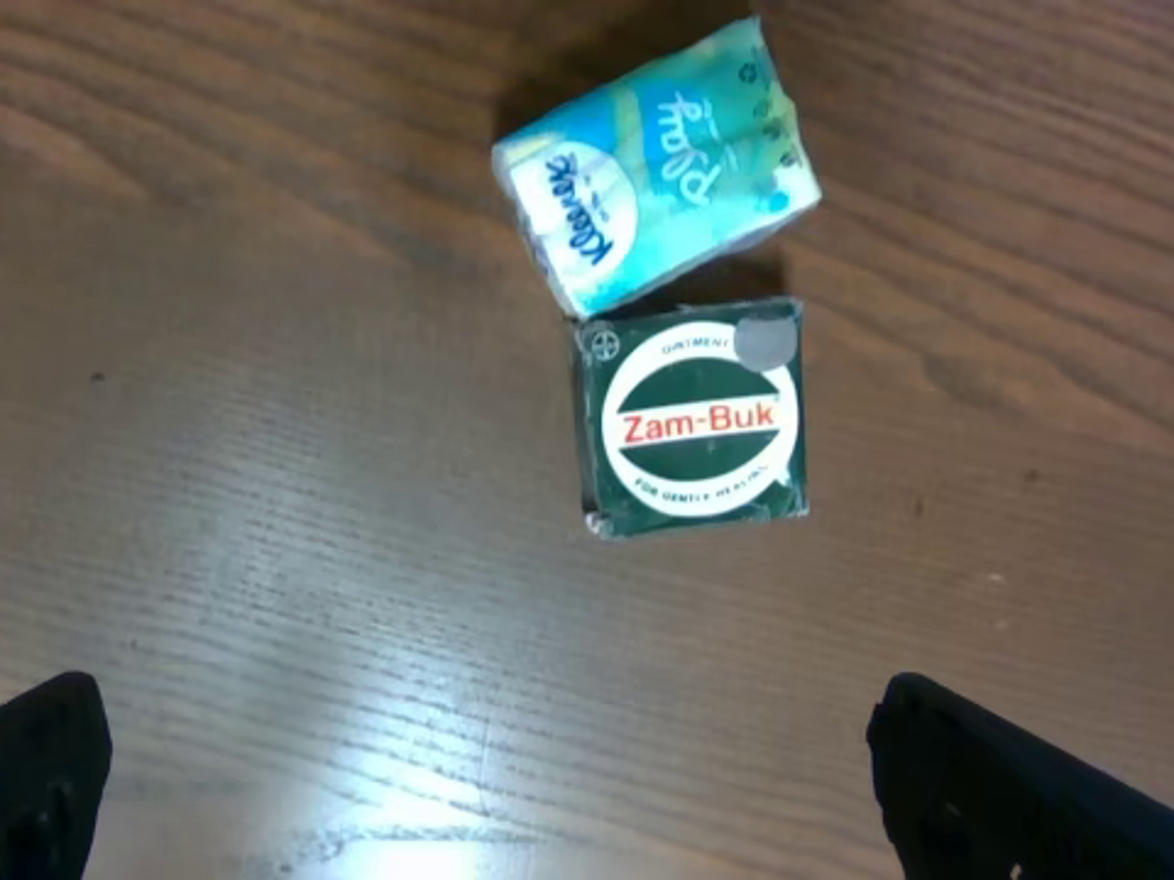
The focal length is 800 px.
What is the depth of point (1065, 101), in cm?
23.3
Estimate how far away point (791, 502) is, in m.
0.23
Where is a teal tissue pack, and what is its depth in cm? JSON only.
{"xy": [659, 174], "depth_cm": 20.2}
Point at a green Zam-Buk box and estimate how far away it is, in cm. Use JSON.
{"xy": [686, 375], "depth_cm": 22.2}
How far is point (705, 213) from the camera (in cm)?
20.5
